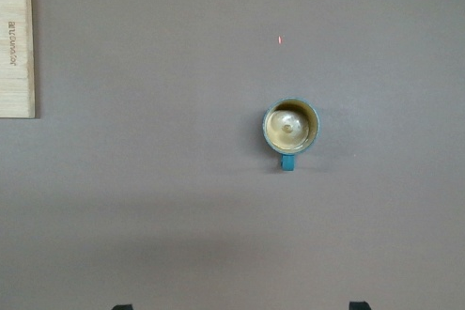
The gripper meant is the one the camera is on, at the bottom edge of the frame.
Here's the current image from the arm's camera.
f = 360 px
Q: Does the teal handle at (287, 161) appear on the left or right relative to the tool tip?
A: Pretty sure it's right.
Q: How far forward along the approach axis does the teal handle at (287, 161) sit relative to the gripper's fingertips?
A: About 43.7cm.
